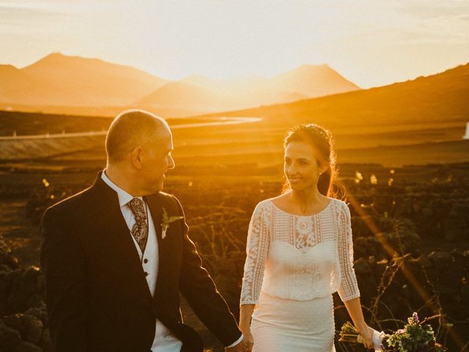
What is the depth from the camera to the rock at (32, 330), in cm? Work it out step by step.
Opposite edges: (31, 315), (31, 342)
Physical span parallel to the image plane ≈ 27.2 cm
Span in pixels = 342 - 315 = 27 px
Focal length ≈ 590 px
Distance = focal length × physical span / span in pixels = 590 × 27.2 / 27 = 594.4 cm
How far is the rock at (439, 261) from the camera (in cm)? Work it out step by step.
Opposite edges: (427, 260), (452, 260)
Physical span parallel to the image plane ≈ 34.5 cm
Span in pixels = 452 - 427 = 25 px
Distance = focal length × physical span / span in pixels = 590 × 34.5 / 25 = 814.2 cm
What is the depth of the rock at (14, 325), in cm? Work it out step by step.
Opposite edges: (1, 319), (23, 332)
Physical span parallel to the image plane ≈ 25.2 cm
Span in pixels = √((23 - 1)² + (332 - 319)²) = 26 px
Distance = focal length × physical span / span in pixels = 590 × 25.2 / 26 = 571.8 cm
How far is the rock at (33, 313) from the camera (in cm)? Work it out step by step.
Opposite edges: (25, 311), (43, 317)
Physical span parallel to the image plane ≈ 20.4 cm
Span in pixels = √((43 - 25)² + (317 - 311)²) = 19 px
Distance = focal length × physical span / span in pixels = 590 × 20.4 / 19 = 633.5 cm
